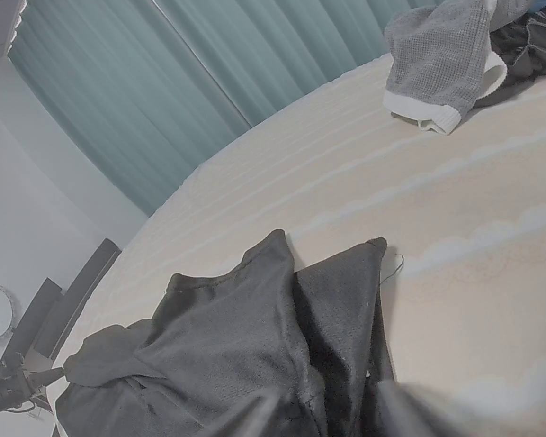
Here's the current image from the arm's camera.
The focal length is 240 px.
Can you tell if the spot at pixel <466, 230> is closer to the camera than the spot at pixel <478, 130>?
Yes

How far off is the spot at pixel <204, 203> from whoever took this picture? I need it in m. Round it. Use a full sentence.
The distance from the camera to the spot at pixel <204, 203> is 0.58 metres.

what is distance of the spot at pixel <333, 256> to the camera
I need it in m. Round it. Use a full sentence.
The z-distance from the camera to the spot at pixel <333, 256> is 0.17 metres.

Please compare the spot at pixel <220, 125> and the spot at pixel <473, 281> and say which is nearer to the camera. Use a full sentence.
Between the spot at pixel <473, 281> and the spot at pixel <220, 125>, the nearer to the camera turns out to be the spot at pixel <473, 281>.

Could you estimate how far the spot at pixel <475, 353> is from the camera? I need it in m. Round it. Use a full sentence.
In camera coordinates, the spot at pixel <475, 353> has a depth of 0.07 metres.

